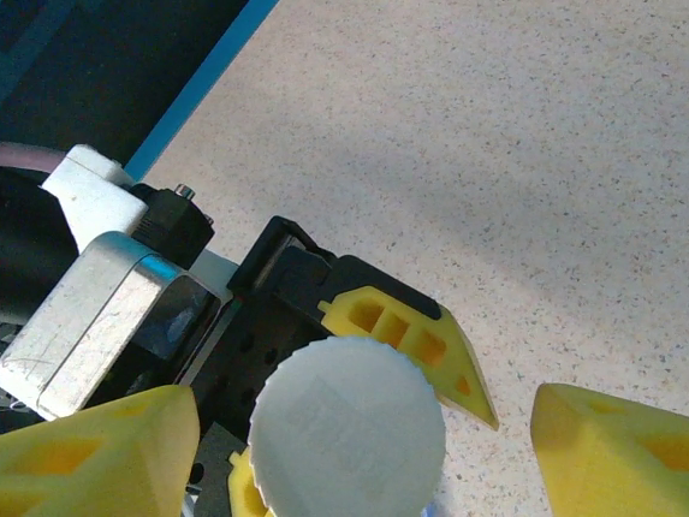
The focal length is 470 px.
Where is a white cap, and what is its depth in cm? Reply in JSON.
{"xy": [348, 433], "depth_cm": 9.2}
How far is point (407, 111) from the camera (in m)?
0.48
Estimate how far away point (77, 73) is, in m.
0.61
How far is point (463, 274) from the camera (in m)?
0.39
